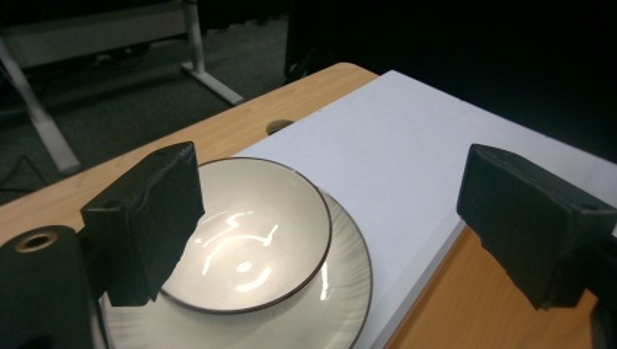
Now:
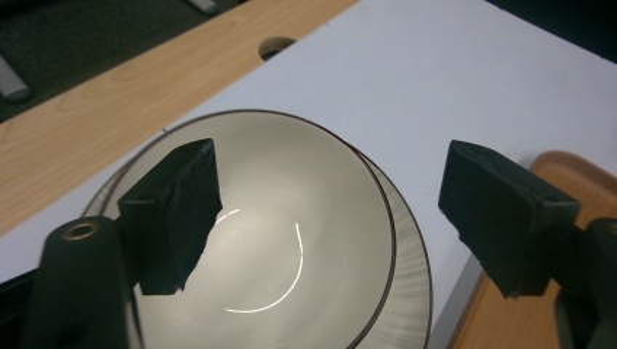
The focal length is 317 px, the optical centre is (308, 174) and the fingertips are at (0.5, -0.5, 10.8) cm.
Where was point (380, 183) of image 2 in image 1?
[325, 201]
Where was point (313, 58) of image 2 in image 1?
[305, 133]
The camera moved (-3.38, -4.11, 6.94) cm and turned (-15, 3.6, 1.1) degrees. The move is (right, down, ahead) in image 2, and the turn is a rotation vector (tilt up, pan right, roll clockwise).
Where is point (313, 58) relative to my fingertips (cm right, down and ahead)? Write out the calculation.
Same point in image 1: (305, 133)
Lens distortion: small
With the camera's turn undone = (305, 133) rotated by (15, -3.6, -1.1) degrees = (282, 44)
Disparity in x = 282 - 313 = -31 px
Pixels from centre = 282 - 308 = -26 px
Depth = (focal length * move right - pixels from centre * move ahead) / disparity = (317 * (-3.38) - (-26) * 6.94) / (-31) = (-1071.46 - (-180.44)) / (-31) = -891.02 / (-31) = 28.7 cm
Right of the camera = (x - centre x) * depth / focal length = (313 - 308) * 28.7 / 317 = 0.5 cm
Down from the camera = (y - centre y) * depth / focal length = (58 - 174) * 28.7 / 317 = -10.5 cm
From the fingertips = (right, down, depth) - fingertips = (0.5, -10.5, 28.7) - (0.5, -0.5, 10.8) = (0.0, -10.0, 17.9) cm
Would closing now pinch that exact spot? no
